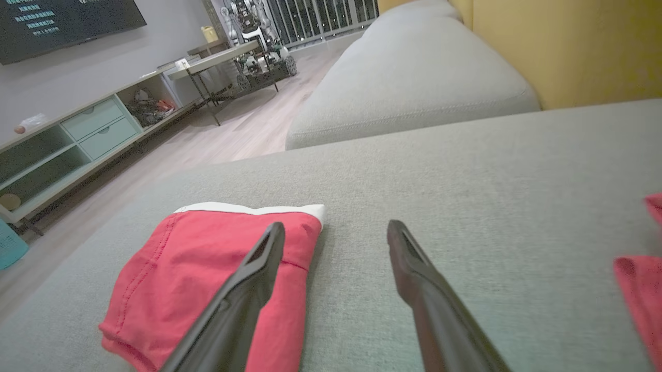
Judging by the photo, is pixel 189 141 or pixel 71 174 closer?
pixel 71 174

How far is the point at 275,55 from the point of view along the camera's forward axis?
286.9 cm

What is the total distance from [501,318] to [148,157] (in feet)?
8.257

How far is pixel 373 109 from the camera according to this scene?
566 mm

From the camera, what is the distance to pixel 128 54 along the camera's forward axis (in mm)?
2241

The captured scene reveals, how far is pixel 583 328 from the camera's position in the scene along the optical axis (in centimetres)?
13.7

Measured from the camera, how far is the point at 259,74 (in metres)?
2.821

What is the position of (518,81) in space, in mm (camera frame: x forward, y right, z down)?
(502, 379, -254)

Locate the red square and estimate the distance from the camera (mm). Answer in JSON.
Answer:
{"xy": [196, 268], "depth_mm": 203}

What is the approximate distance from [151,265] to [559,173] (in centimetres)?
37.1

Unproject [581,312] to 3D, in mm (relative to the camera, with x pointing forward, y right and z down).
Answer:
(143, 147, 62)

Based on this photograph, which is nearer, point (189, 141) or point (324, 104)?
point (324, 104)

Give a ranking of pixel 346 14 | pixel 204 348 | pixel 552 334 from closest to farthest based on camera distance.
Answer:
1. pixel 204 348
2. pixel 552 334
3. pixel 346 14

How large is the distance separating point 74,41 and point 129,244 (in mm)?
2596

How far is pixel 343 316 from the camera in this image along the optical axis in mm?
184

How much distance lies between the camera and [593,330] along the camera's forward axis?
0.443ft

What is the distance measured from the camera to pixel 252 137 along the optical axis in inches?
67.46

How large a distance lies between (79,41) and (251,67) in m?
1.509
